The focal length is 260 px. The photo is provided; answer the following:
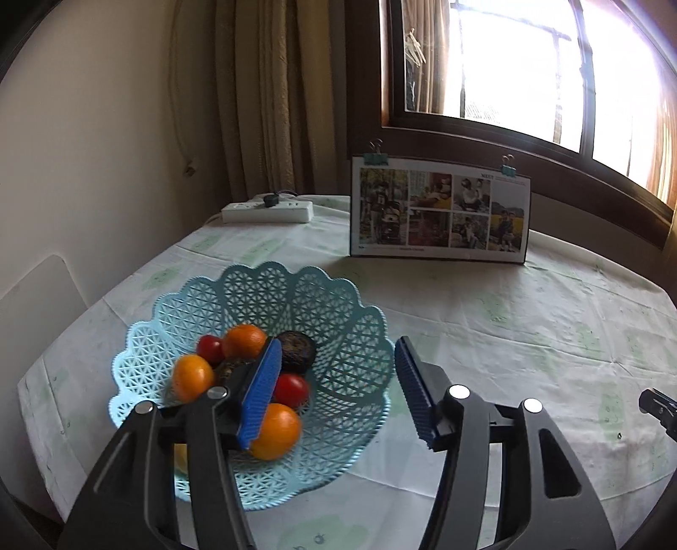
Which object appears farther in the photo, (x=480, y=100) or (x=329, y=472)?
(x=480, y=100)

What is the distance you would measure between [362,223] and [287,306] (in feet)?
0.565

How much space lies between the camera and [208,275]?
0.338m

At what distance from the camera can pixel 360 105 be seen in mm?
677

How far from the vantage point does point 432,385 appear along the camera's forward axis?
0.262 feet

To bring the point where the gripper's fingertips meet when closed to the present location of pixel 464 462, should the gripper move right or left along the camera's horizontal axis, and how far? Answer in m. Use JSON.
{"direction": "right", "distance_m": 0.031}

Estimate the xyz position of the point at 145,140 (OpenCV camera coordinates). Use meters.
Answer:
(-0.525, -0.378, 0.498)

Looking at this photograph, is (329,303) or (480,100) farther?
(480,100)

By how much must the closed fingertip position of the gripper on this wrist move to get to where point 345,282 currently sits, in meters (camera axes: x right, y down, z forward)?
(0.008, -0.031, 0.089)

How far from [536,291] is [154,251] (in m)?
0.895

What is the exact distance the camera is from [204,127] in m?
0.649

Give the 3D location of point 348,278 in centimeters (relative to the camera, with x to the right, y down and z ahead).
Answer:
(1.5, 0.1, 32.6)

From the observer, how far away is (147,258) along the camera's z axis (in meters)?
0.611

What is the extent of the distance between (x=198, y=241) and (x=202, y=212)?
40.5 centimetres

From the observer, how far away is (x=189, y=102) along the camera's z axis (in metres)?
0.566

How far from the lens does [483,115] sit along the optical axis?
2.310 feet

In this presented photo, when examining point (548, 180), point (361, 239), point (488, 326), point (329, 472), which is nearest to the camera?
point (329, 472)

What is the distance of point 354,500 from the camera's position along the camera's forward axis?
0.121m

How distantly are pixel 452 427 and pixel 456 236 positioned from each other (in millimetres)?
335

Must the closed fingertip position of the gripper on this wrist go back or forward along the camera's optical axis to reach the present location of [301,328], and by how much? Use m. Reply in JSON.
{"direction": "forward", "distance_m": 0.107}

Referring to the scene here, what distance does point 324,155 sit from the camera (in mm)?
722

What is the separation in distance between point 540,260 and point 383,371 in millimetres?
393

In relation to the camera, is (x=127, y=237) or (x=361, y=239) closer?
(x=361, y=239)

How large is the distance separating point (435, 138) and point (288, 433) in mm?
781

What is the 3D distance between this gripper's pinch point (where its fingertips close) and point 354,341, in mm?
74

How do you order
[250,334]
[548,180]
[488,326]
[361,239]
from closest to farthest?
[250,334] → [488,326] → [361,239] → [548,180]

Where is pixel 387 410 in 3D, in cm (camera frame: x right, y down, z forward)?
(2.7, 7.0, 12.3)
